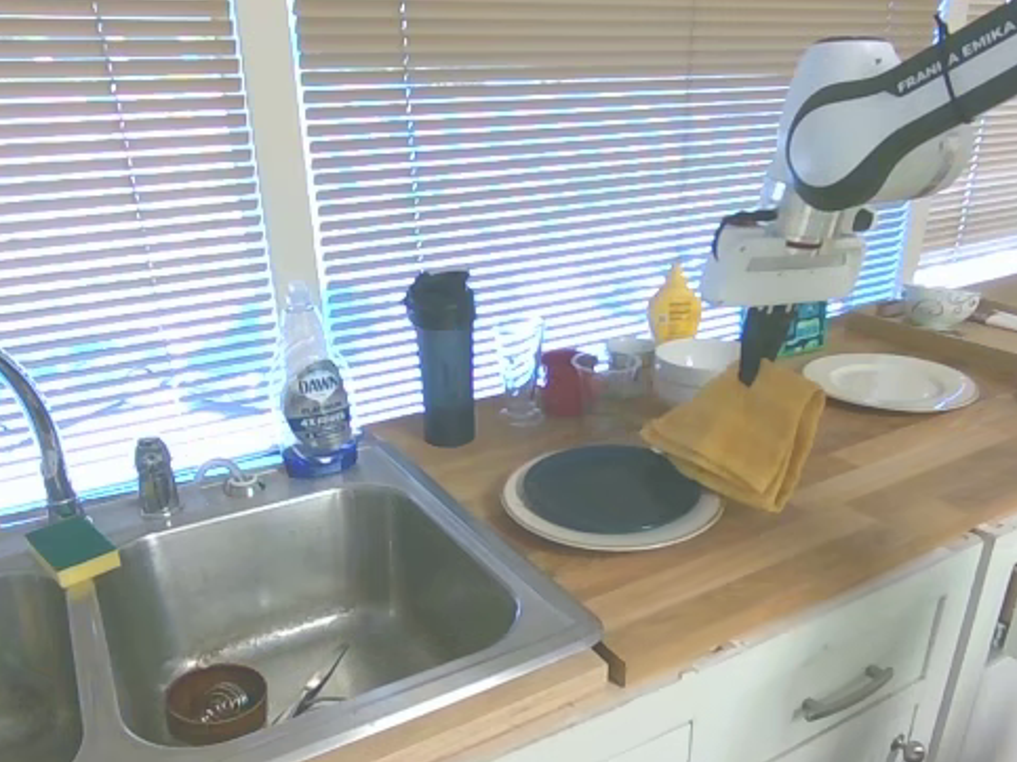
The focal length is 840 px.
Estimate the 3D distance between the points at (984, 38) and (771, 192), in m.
0.25
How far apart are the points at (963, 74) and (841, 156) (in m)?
0.10
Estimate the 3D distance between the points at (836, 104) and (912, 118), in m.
0.06
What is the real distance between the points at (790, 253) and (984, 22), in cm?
28.9
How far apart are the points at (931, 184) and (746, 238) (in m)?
0.16
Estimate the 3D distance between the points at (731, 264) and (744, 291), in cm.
3.9
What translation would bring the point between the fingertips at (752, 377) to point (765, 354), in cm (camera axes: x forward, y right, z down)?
-2.7, 0.6, -2.3
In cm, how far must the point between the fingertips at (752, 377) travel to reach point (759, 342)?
5.4
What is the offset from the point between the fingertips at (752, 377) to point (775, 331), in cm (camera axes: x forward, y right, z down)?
-3.8, 1.3, -4.7
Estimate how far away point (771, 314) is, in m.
0.90
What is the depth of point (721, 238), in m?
0.83
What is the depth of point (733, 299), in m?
0.86
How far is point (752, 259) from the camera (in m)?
0.84
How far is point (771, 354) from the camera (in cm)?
93.4
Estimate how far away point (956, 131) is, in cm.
71.5
